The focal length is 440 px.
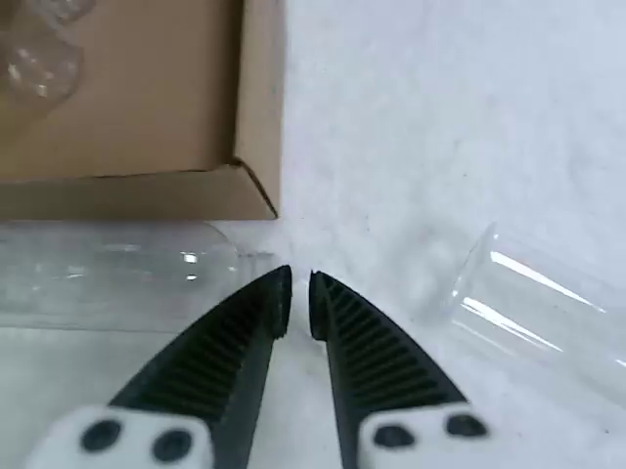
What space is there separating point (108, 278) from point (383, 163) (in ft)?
0.436

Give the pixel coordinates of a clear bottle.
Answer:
(108, 269)

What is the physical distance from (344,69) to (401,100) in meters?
0.033

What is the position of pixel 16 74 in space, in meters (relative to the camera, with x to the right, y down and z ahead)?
(-0.151, -0.079, 0.217)

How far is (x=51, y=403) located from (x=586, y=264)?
0.747 ft

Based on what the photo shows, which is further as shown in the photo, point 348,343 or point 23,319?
point 23,319

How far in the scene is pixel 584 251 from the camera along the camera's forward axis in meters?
0.188

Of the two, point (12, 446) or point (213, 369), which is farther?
point (12, 446)

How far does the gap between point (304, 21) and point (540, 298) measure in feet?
0.585

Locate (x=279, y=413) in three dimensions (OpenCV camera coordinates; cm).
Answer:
(-1.7, 7.0, 17.1)

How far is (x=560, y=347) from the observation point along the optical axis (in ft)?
0.585

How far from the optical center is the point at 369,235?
19.3 cm

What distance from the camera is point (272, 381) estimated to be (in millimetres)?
175

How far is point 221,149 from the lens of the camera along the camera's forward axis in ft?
0.666

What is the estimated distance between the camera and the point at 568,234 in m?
0.191

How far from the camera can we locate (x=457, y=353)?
179mm

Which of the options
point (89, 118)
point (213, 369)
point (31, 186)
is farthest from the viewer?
point (89, 118)

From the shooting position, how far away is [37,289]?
193mm
